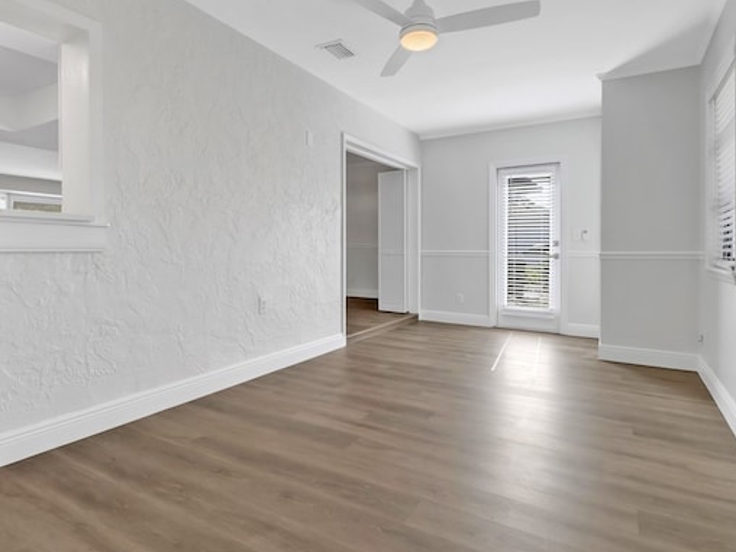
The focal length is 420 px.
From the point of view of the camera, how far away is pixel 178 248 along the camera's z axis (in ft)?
8.79

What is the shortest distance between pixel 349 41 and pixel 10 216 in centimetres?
244

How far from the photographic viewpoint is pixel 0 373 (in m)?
1.93

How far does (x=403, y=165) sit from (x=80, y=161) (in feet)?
12.9

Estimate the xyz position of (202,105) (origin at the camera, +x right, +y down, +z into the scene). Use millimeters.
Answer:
(-1092, -1125, 2805)

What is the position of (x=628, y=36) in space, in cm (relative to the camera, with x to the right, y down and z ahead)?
(189, -174, 308)

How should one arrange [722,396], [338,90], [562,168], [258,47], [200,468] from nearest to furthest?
[200,468], [722,396], [258,47], [338,90], [562,168]

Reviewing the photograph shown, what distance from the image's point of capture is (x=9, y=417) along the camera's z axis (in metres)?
1.95

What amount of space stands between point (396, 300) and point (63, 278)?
14.6 feet

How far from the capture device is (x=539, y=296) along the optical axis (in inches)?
206

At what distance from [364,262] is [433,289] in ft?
7.54

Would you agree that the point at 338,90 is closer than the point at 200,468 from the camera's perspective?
No

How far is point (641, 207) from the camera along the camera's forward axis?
11.8 ft

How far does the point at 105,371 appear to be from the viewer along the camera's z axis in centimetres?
231

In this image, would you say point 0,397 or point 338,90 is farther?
point 338,90

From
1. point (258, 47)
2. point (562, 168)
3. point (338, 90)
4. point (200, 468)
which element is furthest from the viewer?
point (562, 168)

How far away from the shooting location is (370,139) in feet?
15.3

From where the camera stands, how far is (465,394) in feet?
9.27

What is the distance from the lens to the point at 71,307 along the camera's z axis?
2.17 m

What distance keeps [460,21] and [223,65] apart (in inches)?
63.6

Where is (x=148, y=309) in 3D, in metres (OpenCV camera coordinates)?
(-1.30, 0.20, 2.51)

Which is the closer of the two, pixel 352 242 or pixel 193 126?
pixel 193 126

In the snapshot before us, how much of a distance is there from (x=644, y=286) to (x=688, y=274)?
33 cm
